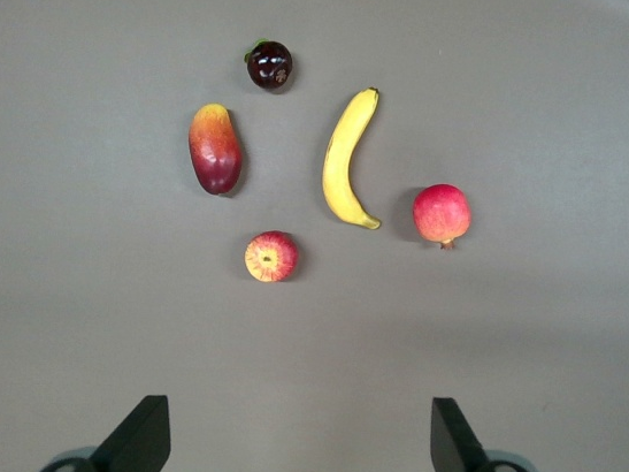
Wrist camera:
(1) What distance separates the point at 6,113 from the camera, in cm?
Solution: 67cm.
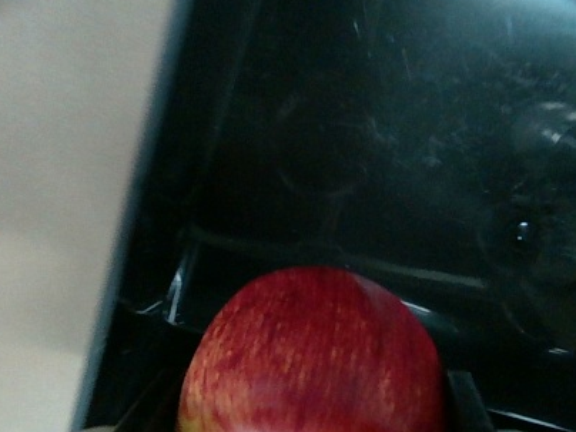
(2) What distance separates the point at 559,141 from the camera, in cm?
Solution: 23cm.
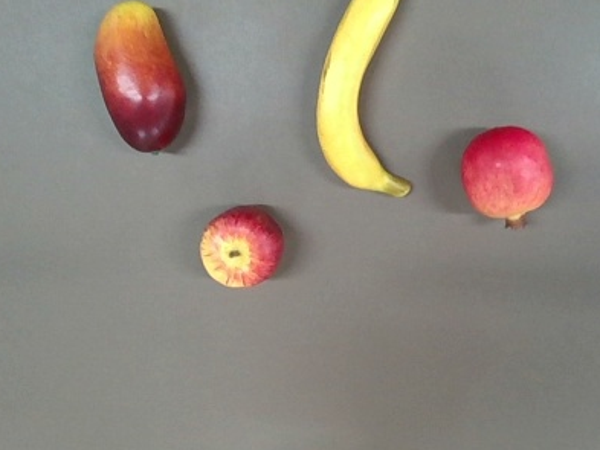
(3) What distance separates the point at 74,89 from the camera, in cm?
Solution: 56cm.
